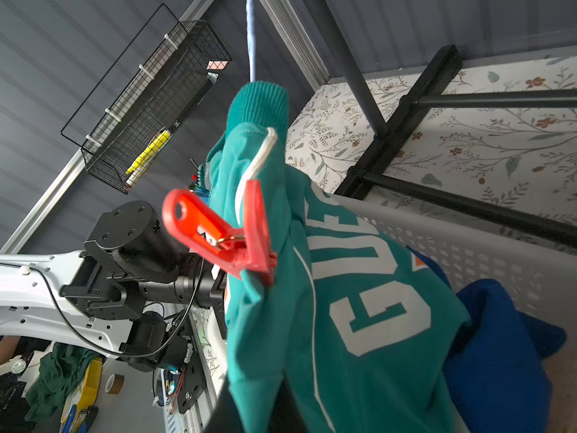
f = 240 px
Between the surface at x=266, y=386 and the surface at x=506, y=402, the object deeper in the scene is the surface at x=506, y=402.
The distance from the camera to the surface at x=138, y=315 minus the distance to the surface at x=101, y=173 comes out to -28.2 centimeters.
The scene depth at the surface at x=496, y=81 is 41.9 centimeters.
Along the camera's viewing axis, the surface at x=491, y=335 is 17.7 centimeters out.
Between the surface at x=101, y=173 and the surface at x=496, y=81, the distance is 80.6 centimeters.
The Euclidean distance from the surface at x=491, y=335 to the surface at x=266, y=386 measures 17.9 centimeters.
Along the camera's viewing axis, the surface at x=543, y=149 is 33.6 centimeters out.
